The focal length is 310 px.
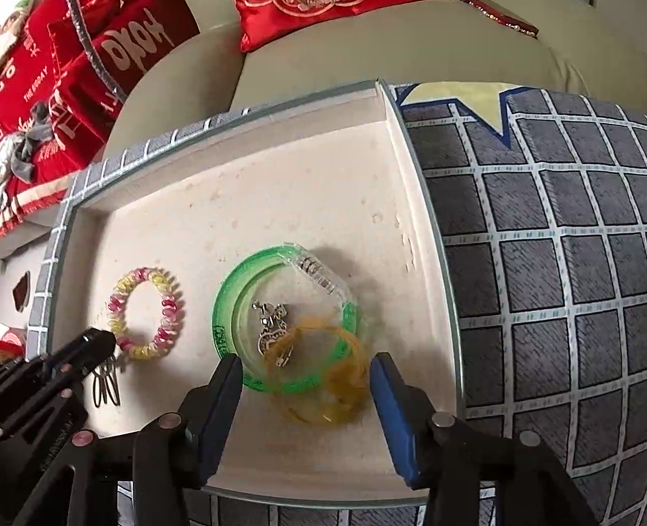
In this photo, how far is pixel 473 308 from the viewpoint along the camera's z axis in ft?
0.45

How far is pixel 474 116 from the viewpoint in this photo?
0.567ft

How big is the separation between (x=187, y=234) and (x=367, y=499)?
0.19 meters

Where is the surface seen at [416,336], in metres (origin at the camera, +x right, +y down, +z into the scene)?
(0.045, 0.034, 0.139)

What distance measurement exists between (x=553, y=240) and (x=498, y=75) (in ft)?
0.89

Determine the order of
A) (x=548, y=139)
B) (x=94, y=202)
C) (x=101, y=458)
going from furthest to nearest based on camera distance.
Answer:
(x=94, y=202)
(x=548, y=139)
(x=101, y=458)

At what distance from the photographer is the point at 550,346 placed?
0.12 meters

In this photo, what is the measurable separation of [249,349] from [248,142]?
136 mm

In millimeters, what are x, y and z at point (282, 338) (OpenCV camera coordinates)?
(-20, 37, 150)

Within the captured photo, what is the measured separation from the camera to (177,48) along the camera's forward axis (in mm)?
507

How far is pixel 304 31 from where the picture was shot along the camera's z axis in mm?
433

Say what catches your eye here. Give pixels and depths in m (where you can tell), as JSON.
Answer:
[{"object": "green bangle", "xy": [232, 301]}, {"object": "yellow cord", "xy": [328, 392]}, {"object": "earring", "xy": [104, 388], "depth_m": 0.177}]

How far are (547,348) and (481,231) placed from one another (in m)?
0.07

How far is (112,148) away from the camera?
395 millimetres

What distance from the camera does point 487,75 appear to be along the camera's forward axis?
28.3 centimetres

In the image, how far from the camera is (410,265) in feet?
0.50

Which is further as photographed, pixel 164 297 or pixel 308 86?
pixel 308 86

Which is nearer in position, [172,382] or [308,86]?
[172,382]
